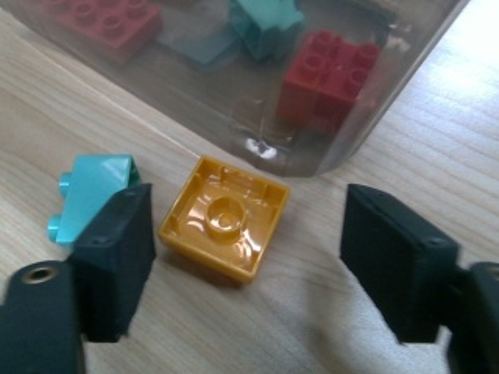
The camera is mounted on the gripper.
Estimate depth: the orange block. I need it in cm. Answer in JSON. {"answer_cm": 10.7}
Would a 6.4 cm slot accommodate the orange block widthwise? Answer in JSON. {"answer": true}
